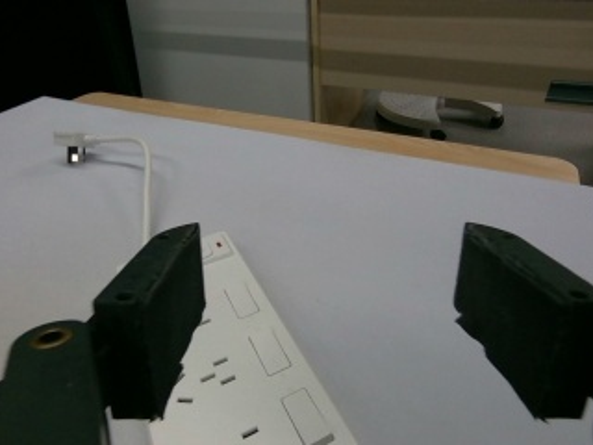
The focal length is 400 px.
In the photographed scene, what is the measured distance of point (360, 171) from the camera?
0.42 meters

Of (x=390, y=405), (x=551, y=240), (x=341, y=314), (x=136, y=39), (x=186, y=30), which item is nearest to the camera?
(x=390, y=405)

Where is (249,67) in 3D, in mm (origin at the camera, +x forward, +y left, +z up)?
(1587, 187, 611)

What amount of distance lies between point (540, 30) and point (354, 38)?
56.1cm

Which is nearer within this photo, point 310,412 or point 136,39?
point 310,412

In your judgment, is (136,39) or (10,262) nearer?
(10,262)

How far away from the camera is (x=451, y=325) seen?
0.26 metres

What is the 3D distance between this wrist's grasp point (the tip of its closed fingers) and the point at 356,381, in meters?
0.15

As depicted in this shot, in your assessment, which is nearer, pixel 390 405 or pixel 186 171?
pixel 390 405

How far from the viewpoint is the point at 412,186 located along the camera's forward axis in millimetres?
397

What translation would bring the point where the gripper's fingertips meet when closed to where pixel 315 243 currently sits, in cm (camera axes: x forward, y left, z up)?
(22.1, -0.7, -1.1)

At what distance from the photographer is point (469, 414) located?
21.3 cm

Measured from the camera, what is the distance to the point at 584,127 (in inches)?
71.85

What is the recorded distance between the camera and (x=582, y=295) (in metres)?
0.07

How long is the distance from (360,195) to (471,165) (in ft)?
0.50

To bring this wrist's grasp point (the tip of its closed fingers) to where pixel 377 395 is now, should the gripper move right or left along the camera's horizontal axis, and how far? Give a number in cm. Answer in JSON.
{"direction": "right", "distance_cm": 3.6}

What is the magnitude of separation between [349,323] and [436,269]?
85mm

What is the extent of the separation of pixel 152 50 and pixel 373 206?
168.9 centimetres

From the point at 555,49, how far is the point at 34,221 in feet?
4.53

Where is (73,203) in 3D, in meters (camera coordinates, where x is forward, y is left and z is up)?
(0.404, 0.225, 0.020)

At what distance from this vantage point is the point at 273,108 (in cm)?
164.0

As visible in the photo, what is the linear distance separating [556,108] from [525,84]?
12.3cm

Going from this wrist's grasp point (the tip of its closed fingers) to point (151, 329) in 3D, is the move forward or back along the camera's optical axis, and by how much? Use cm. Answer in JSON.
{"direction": "back", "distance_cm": 4.3}

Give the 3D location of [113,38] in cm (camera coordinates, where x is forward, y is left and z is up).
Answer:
(149.1, 68.1, 68.8)

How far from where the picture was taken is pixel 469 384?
227 millimetres

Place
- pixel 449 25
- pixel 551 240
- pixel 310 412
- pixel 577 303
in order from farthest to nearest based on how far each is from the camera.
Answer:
pixel 449 25
pixel 551 240
pixel 310 412
pixel 577 303

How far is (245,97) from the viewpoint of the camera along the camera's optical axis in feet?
5.46
